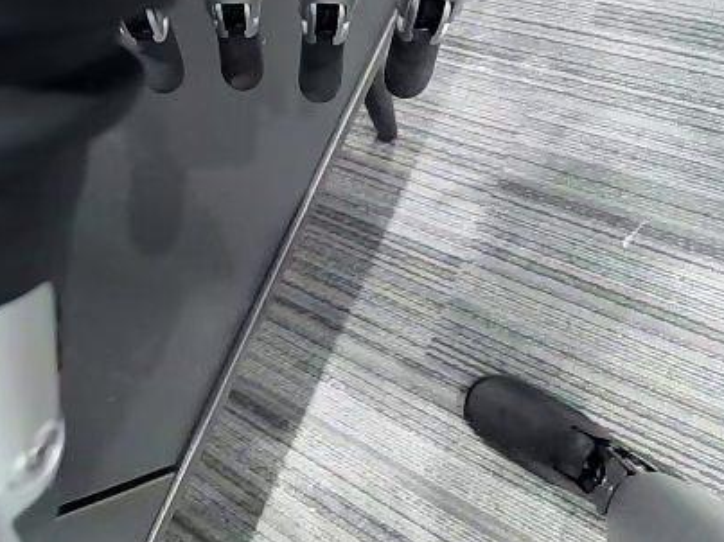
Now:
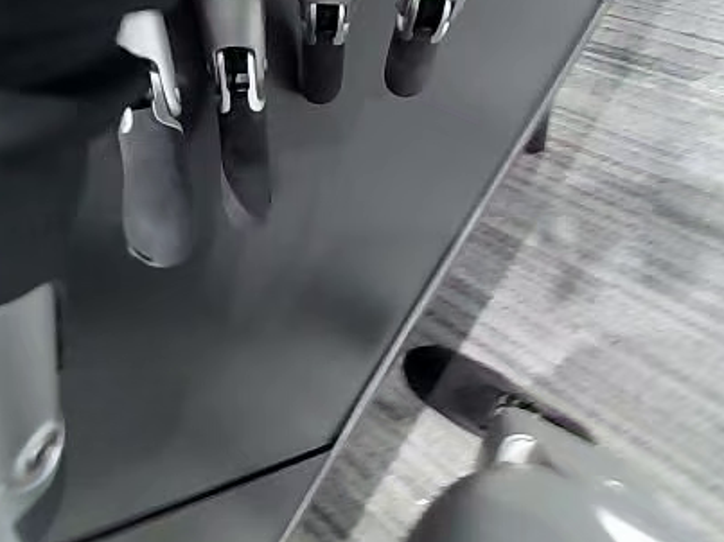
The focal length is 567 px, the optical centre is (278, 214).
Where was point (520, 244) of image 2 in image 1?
[382, 232]
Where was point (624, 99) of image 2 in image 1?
[462, 83]
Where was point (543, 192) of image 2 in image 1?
[399, 179]
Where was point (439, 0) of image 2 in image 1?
on the gripper
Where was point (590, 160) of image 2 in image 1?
[438, 144]
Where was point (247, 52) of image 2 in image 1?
on the gripper
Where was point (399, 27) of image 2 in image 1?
on the gripper
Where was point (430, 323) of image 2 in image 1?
[305, 322]
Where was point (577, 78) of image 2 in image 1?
hidden
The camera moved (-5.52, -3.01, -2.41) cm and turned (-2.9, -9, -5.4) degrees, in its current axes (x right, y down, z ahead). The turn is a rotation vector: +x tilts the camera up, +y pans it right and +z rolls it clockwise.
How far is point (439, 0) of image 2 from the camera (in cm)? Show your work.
Same point in image 1: it moves with the camera, so can't triangulate
Estimated depth ≈ 13.0 cm
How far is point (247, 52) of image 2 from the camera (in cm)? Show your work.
Same point in image 1: it moves with the camera, so can't triangulate
Estimated depth ≈ 15.1 cm
